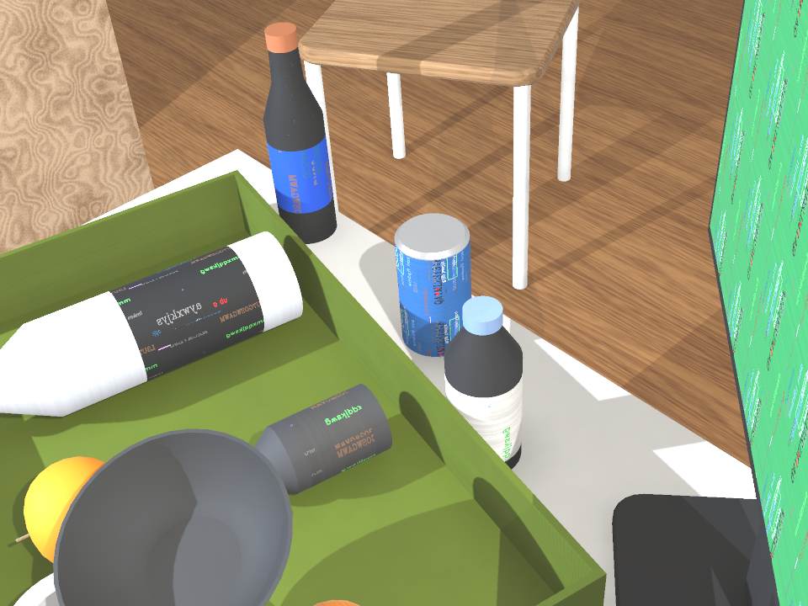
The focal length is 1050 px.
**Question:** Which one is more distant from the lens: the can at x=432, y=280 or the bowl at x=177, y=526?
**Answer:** the can

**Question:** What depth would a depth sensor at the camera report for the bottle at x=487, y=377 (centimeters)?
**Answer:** 78.6 cm

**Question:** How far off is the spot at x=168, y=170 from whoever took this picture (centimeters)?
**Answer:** 240.5 cm

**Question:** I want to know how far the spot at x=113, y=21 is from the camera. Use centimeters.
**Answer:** 303.9 cm

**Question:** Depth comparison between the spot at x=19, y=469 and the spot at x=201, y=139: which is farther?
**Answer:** the spot at x=201, y=139

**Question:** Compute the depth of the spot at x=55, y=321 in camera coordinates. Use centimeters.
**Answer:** 90.2 cm

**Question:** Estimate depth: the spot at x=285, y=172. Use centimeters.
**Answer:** 106.1 cm

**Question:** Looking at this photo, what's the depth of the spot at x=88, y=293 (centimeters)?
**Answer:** 107.0 cm

